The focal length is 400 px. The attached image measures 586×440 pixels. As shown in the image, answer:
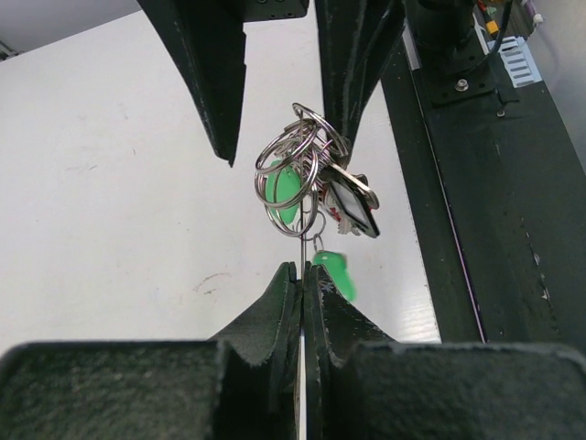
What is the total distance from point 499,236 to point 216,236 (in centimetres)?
30.1

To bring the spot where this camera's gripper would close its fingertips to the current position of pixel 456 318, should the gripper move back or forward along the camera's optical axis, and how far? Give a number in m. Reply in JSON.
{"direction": "forward", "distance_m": 0.211}

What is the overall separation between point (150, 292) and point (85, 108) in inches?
13.12

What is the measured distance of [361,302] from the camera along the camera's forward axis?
15.25 inches

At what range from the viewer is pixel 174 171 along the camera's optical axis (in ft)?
1.703

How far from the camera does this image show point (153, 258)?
0.480 m

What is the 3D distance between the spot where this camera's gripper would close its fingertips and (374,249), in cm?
26.5

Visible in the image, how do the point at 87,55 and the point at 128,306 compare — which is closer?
the point at 128,306

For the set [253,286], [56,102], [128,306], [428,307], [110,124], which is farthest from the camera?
[56,102]

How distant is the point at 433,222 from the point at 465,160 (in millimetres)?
75

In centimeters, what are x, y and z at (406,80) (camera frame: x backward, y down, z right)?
(-46.6, -16.6, 13.5)

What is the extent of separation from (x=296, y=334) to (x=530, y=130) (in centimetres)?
41.2

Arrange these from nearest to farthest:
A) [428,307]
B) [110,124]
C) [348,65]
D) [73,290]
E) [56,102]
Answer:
[348,65] < [428,307] < [73,290] < [110,124] < [56,102]

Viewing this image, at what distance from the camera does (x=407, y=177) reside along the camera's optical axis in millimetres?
421

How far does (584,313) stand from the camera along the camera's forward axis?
0.325 meters

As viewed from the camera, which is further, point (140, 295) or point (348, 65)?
point (140, 295)

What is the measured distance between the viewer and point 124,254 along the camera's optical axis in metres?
0.495

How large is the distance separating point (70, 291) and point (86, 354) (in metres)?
0.536

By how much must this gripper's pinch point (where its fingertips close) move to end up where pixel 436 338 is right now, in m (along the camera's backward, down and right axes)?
(-0.205, 0.088, 0.125)

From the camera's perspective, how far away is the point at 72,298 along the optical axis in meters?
0.494

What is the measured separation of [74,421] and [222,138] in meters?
0.175

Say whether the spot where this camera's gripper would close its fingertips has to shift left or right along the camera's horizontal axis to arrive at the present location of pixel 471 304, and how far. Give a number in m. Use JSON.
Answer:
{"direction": "right", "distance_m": 0.161}

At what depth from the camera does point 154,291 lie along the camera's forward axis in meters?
0.463

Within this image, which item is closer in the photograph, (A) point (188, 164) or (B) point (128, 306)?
(B) point (128, 306)

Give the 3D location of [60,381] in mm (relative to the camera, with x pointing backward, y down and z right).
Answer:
(-32, 13, -19)

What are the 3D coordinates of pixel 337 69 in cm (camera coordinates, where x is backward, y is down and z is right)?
(-15.7, -6.0, 1.8)

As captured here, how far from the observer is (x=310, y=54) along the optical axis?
1.718ft
